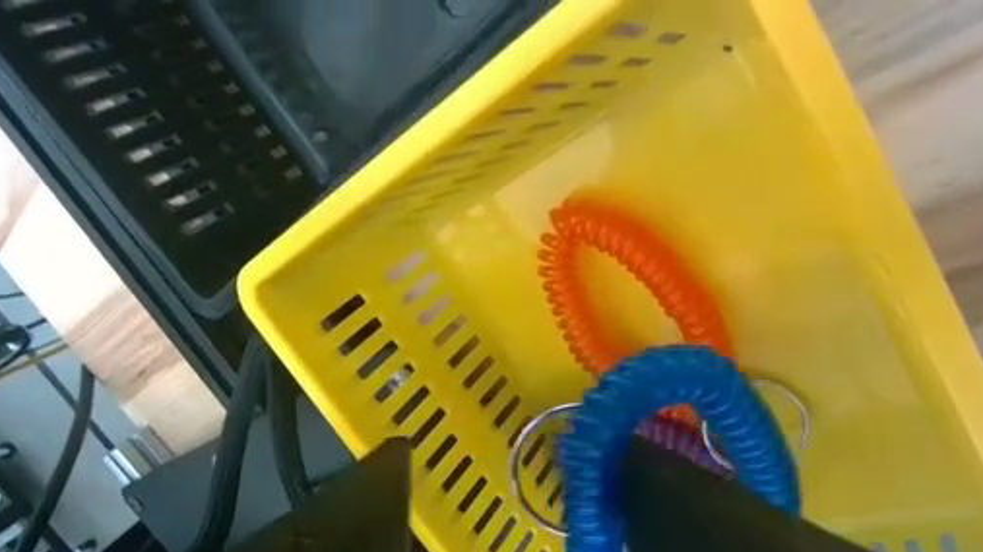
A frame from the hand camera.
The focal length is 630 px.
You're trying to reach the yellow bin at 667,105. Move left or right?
Going by the photo, right.
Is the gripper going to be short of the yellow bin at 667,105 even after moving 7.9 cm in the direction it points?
no
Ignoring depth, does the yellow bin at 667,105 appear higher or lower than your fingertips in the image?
In the image, the yellow bin at 667,105 appears higher than the fingertips.
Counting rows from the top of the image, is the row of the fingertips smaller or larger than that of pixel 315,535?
The row number is smaller for the fingertips.
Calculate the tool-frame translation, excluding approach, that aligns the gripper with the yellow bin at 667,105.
Go 3.3 cm to the right and 6.0 cm up.
